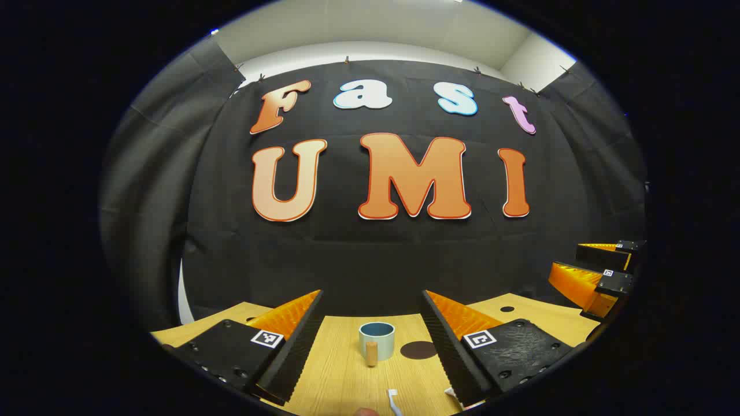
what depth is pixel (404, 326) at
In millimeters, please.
477 mm.
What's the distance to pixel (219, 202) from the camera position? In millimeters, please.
574 mm.
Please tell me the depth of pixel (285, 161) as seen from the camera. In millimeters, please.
586 mm.
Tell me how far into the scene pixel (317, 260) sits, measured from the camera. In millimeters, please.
576 mm.
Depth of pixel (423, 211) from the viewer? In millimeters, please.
585 mm.
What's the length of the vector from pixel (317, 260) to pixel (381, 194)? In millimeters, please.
326 mm.
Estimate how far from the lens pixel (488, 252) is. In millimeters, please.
584 mm.
